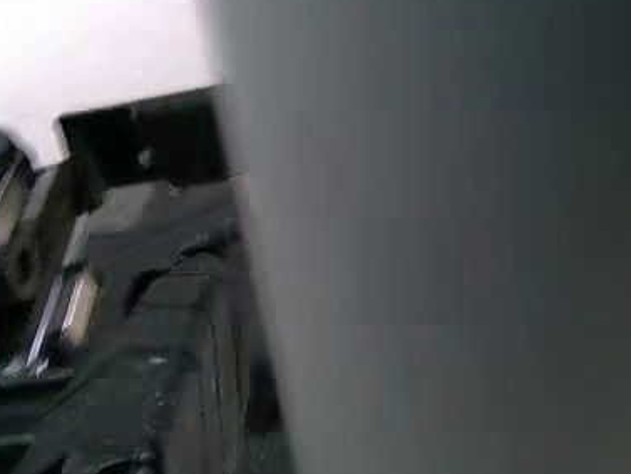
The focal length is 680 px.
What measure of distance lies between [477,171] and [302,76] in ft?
0.06

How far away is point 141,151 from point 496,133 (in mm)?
133

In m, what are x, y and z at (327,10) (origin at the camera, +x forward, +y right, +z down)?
(0.054, 0.001, -0.019)

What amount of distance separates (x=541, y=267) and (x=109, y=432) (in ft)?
0.14

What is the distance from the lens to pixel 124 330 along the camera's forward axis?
0.08 metres

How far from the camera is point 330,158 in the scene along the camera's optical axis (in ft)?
0.20

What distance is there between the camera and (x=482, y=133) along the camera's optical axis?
5.6 centimetres

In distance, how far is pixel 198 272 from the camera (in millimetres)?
88

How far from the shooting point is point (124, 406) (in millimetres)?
67

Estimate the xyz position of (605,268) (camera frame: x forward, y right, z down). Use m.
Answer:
(0.059, 0.026, 0.003)

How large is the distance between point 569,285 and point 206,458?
4.1cm

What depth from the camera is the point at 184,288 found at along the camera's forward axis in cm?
8.4

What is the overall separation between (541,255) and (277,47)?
0.03 metres

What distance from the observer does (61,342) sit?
0.15 m

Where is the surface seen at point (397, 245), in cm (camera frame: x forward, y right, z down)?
(6.3, 0.8, 0.1)

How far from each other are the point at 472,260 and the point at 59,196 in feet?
0.48

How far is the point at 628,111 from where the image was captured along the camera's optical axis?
0.175ft

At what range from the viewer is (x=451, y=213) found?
0.06 m
